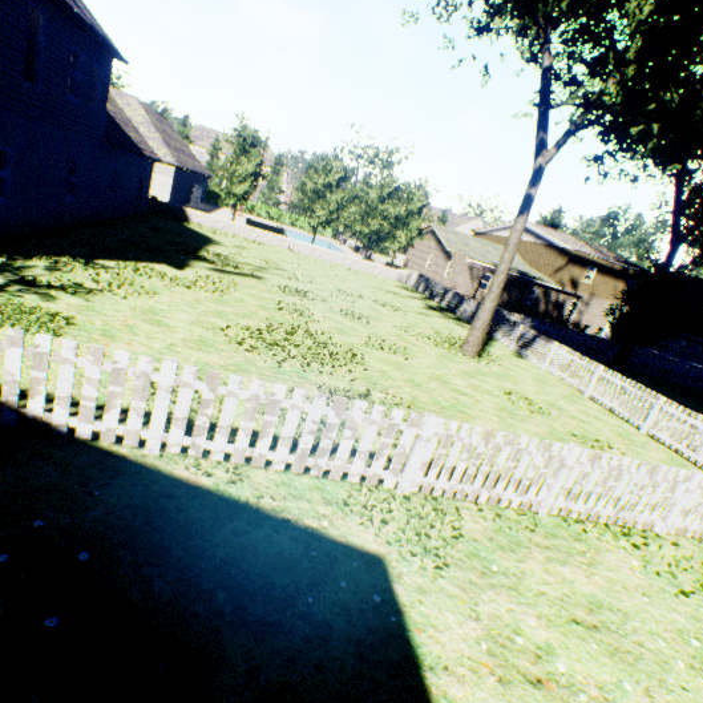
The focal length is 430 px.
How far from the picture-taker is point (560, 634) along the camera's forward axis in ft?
15.8

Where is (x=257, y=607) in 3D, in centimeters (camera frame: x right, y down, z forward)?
(-87, 233, 386)

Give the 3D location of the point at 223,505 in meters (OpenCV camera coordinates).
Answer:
(-1.49, 1.79, 4.91)

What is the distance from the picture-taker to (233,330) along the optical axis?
35.3 feet

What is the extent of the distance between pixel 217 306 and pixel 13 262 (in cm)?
513

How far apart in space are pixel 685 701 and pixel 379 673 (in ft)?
10.9

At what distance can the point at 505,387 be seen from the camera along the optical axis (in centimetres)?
1393

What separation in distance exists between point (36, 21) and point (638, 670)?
1961cm

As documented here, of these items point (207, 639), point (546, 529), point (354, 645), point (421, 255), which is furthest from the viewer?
point (421, 255)

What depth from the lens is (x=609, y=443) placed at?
11.7 m

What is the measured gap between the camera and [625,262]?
45.1m

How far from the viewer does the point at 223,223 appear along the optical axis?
101ft

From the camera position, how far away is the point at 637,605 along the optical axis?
573 centimetres

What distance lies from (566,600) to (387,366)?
24.2ft

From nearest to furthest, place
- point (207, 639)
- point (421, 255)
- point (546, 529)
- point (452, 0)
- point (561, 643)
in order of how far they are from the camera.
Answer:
point (207, 639) → point (561, 643) → point (546, 529) → point (452, 0) → point (421, 255)

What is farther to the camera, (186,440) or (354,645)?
(186,440)

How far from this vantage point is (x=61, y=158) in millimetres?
14469

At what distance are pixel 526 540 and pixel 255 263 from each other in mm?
18531

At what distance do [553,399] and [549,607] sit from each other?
406 inches

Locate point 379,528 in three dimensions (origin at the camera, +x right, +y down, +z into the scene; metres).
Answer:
(0.34, 2.21, 5.40)

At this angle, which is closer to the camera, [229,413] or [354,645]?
[354,645]

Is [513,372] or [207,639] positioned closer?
[207,639]

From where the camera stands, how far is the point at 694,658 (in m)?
5.17
